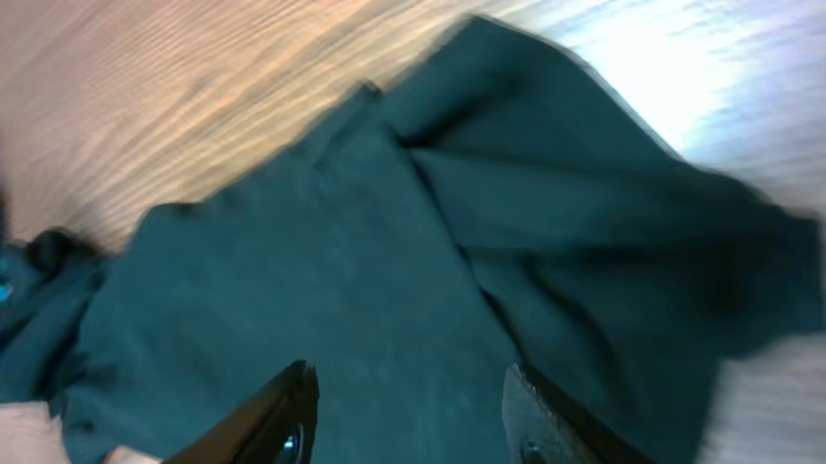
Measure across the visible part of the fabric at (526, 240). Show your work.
Real span ~ 32.8 cm
Edges: (131, 242), (816, 239)
Apparent span = sqrt((816 - 131)**2 + (242 - 239)**2) = 685 px
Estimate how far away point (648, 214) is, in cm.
13.7
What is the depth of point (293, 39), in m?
0.225
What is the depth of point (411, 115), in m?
0.172
